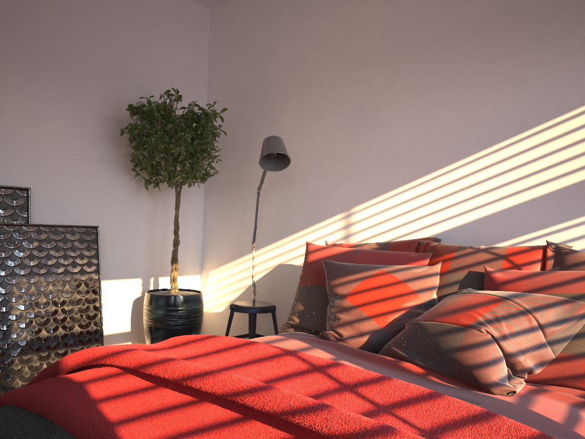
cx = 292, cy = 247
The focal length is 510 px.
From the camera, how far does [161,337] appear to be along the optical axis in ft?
11.7

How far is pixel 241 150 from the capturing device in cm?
411

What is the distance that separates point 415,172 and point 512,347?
156 centimetres

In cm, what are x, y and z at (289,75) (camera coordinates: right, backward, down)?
(-2, -378, -128)

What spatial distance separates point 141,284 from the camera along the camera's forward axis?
13.0 ft

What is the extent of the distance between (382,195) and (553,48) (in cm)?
123

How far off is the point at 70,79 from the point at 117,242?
1176 millimetres

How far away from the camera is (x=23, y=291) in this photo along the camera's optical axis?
3.08 meters

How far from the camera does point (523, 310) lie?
1.89 meters

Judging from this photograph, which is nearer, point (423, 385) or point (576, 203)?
point (423, 385)

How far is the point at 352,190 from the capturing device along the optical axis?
3432mm

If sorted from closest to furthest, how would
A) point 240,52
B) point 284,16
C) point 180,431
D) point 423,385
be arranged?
point 180,431 < point 423,385 < point 284,16 < point 240,52

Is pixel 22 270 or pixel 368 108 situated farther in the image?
pixel 368 108

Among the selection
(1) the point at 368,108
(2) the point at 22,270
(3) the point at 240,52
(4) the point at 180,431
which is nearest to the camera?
(4) the point at 180,431

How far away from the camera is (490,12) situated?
9.33 feet

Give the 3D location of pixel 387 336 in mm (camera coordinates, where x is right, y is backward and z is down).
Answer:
(428, -2275, 403)

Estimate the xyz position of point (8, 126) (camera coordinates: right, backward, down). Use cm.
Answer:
(-178, -317, -76)

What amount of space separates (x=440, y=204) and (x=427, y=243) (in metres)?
0.32

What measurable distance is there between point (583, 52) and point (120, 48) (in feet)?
9.89

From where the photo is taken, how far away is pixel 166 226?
412cm

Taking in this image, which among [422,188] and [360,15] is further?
[360,15]

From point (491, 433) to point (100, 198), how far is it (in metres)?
3.19

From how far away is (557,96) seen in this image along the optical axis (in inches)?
103
